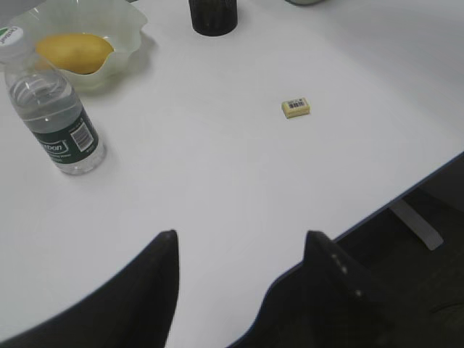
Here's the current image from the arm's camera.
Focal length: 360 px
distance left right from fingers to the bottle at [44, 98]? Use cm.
left 18.3 centimetres
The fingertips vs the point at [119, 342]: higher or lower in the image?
higher
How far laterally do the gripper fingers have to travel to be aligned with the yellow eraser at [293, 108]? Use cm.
right 7.6 centimetres
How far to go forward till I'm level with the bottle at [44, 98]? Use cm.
24.2 centimetres
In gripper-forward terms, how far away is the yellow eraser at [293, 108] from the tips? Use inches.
14.2 inches
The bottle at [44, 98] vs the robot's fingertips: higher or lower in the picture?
higher
